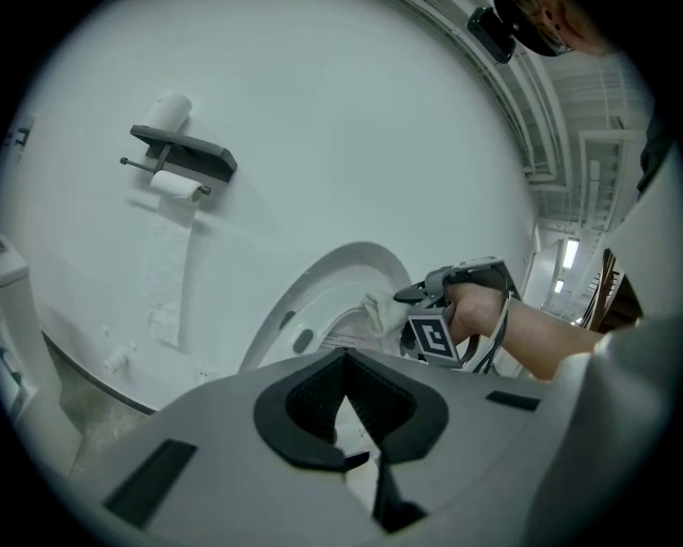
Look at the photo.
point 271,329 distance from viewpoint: 9 inches
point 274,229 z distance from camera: 15 inches
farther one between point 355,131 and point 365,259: point 355,131
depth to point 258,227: 14 inches
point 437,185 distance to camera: 21 inches
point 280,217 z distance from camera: 14 inches
